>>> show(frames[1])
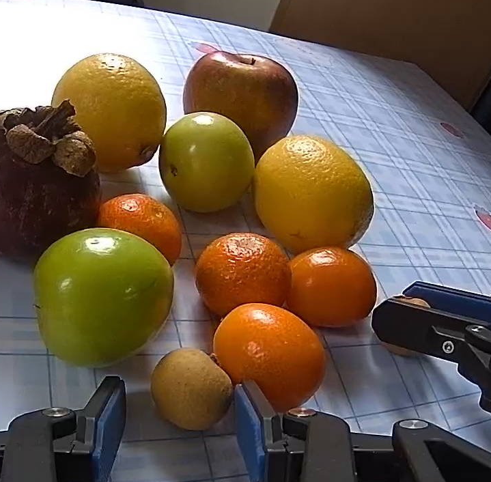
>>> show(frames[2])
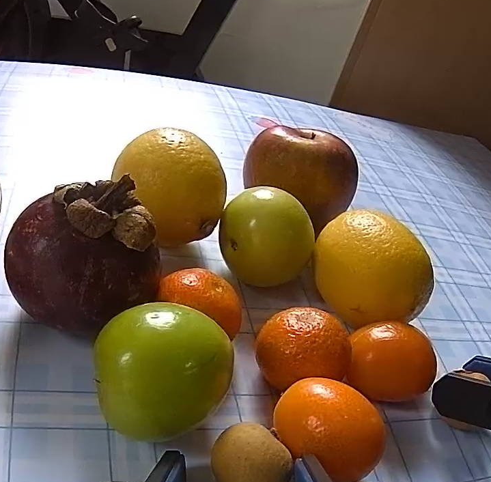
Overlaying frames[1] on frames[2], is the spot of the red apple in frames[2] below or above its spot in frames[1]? below
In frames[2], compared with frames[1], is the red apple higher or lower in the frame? lower
